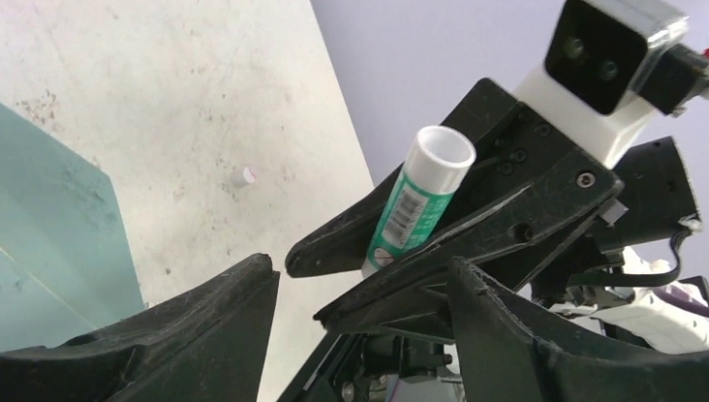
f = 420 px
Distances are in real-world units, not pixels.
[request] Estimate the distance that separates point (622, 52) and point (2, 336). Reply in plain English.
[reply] 14.9 in
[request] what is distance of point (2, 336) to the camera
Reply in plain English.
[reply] It's roughly 10.7 in from the lens.
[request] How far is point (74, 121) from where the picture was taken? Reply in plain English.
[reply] 13.6 in, roughly.
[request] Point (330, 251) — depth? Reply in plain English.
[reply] 6.6 in.
